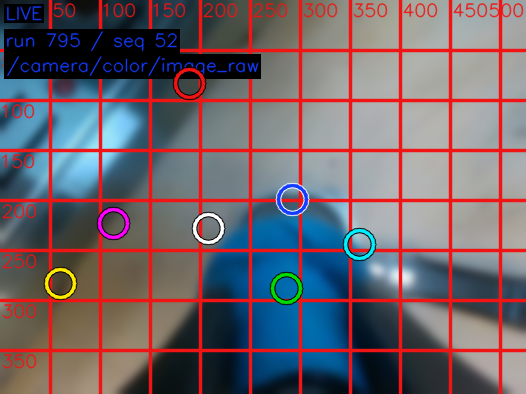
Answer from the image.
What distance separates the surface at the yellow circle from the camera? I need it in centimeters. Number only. 22.9
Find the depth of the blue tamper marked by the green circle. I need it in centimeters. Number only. 10.8
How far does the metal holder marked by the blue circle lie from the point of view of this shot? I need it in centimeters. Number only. 22.8
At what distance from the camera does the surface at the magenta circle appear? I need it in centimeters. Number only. 25.0
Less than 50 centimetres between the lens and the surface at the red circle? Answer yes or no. yes
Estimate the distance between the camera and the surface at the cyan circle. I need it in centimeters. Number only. 25.9
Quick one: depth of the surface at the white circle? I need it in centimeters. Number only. 25.4
